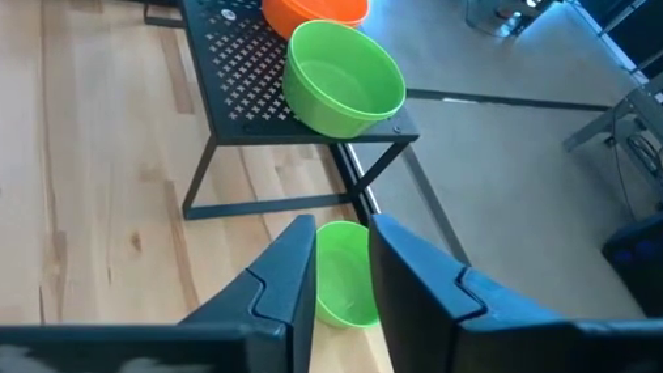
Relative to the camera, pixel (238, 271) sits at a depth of 457 mm.
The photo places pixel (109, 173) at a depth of 442 mm.
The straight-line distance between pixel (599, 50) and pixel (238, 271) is 5093 mm.
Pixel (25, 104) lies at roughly 435 mm from the camera.
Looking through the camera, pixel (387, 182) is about 1894 mm away.
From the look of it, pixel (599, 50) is 4399 mm from the camera.
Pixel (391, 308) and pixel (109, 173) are 432 mm apart.
